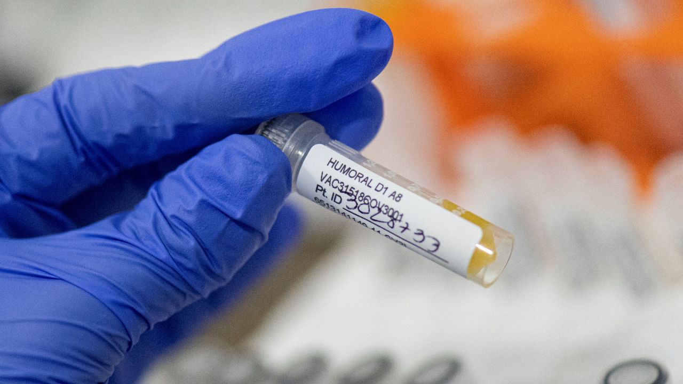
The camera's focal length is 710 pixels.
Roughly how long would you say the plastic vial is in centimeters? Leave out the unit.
4.4

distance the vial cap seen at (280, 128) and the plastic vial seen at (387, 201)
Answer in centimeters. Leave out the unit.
2.5

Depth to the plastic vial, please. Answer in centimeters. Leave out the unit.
11.0

